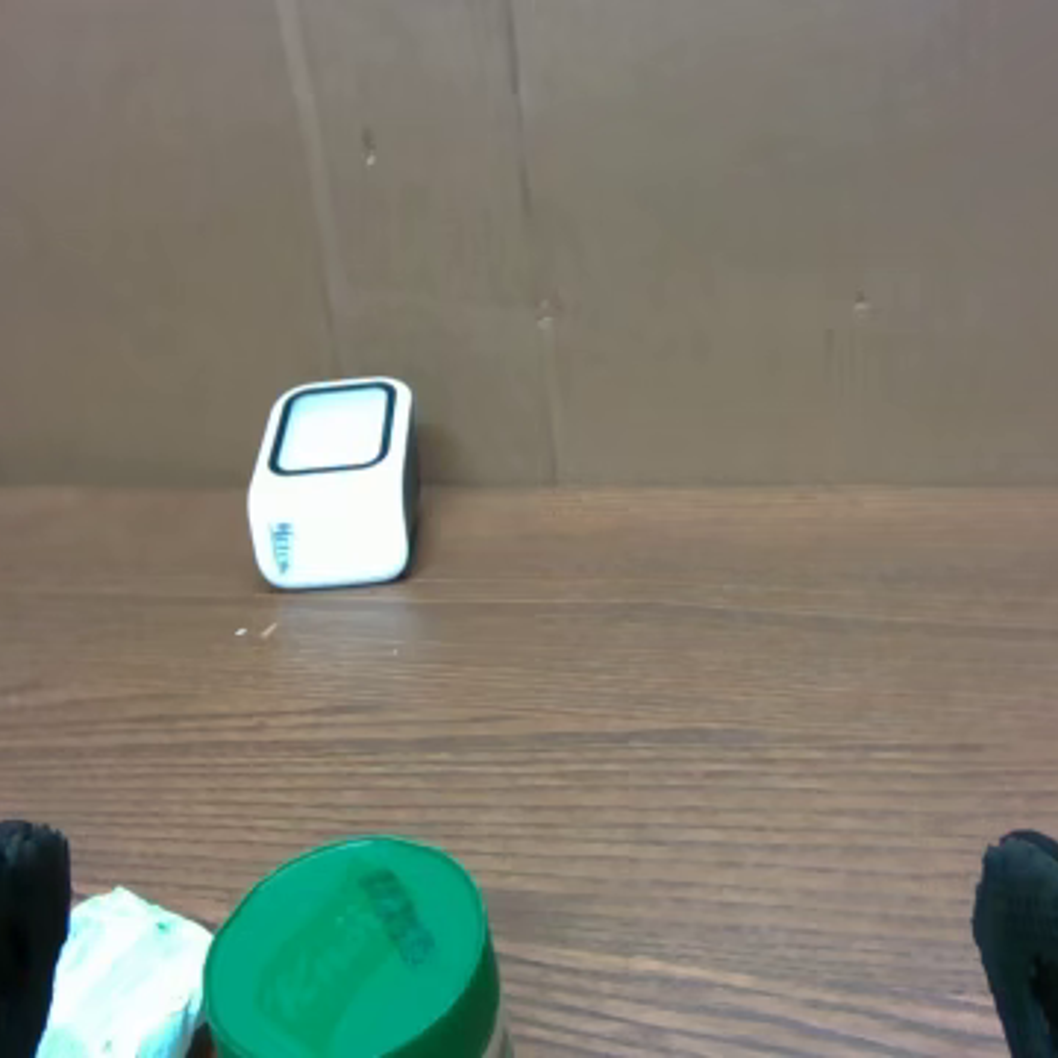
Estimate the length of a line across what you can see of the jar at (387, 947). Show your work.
True size ≈ 6.6 cm
Endpoints: (210, 947), (492, 947)
Apparent size = 492 - 210 = 282 px
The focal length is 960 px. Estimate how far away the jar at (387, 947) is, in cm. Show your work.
Distance = focal length × true size / apparent size = 960 × 6.6 / 282 = 22.5 cm
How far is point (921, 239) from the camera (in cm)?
53.3
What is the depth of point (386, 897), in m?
0.228
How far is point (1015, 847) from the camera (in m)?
0.089
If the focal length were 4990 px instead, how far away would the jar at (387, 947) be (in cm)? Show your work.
Distance = focal length × true size / apparent size = 4990 × 6.6 / 282 = 116.8 cm
